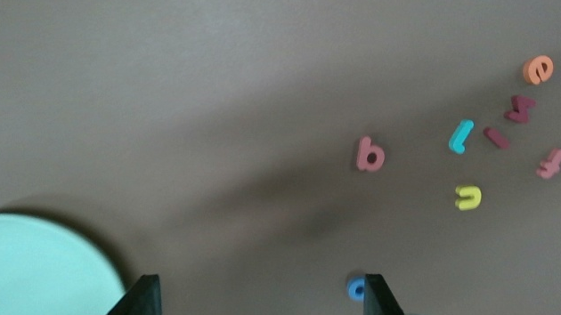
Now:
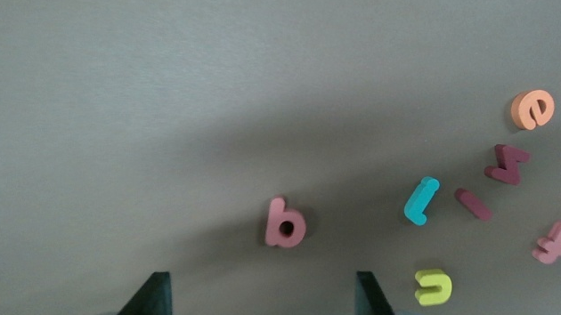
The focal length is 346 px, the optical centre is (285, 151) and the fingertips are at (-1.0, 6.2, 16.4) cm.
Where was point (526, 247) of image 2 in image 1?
[532, 168]
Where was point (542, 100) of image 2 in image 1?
[545, 63]
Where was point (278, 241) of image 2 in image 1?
[366, 167]
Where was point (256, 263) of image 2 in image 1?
[350, 183]
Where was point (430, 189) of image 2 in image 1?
[467, 128]
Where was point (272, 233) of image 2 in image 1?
[362, 162]
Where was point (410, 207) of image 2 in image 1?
[453, 141]
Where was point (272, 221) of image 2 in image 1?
[361, 153]
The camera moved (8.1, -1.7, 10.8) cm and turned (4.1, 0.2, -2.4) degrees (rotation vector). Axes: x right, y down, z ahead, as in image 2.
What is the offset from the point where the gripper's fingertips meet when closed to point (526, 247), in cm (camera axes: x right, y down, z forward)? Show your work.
In image 1: (532, 168)
Lens distortion: small
Corrected for the turn = (532, 168) rotated by (-4.1, -0.2, 2.4) degrees = (530, 203)
Parallax in y = 203 - 247 = -44 px
Pixels from centre = 203 - 151 = 52 px
Depth = (focal length * move down - pixels from centre * move ahead) / parallax = (346 * (-1.7) - 52 * 10.8) / (-44) = (-588.2 - 561.6) / (-44) = -1149.8 / (-44) = 26.1 cm
Right of the camera ≈ 18.4 cm
Down from the camera ≈ 7.3 cm
Offset = (right, down, depth) - fingertips = (18.4, 7.3, 26.1) - (-1.0, 6.2, 16.4) = (19.4, 1.1, 9.7) cm
Would closing now pinch that exact spot? no
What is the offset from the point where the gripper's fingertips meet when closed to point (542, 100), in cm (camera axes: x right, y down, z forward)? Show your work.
In image 1: (545, 63)
Lens distortion: small
Corrected for the turn = (545, 63) rotated by (-4.1, -0.2, 2.4) degrees = (542, 100)
Parallax in x = 542 - 542 = 0 px, too small to triangulate
Depth by eye ≈ 22.9 cm
Right of the camera ≈ 17.3 cm
Down from the camera ≈ -3.4 cm
Offset = (right, down, depth) - fingertips = (17.3, -3.4, 22.9) - (-1.0, 6.2, 16.4) = (18.3, -9.6, 6.5) cm
Would closing now pinch that exact spot? no
